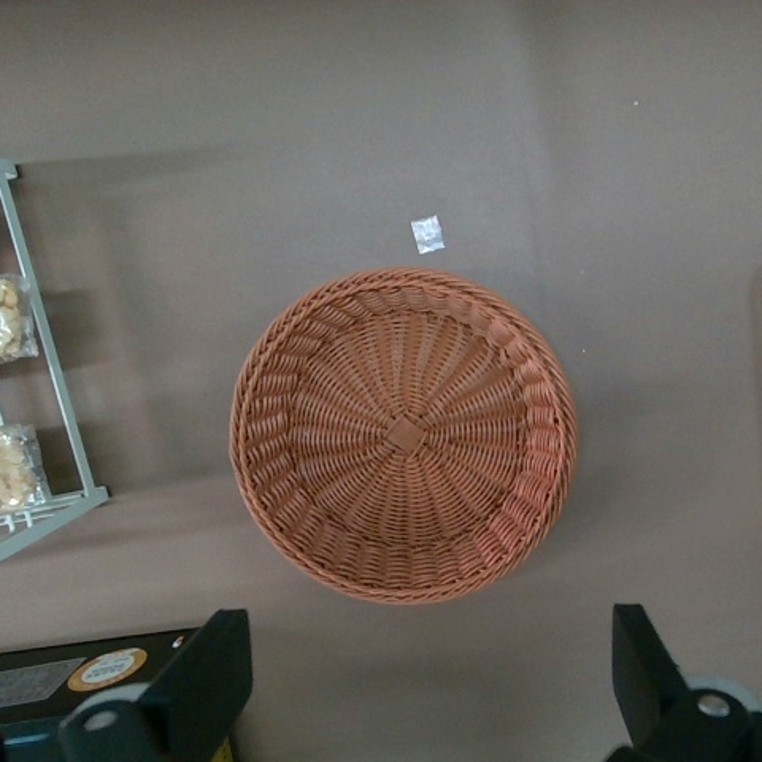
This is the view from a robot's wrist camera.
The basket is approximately 11.5 in in width.
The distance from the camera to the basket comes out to 22.3 in.
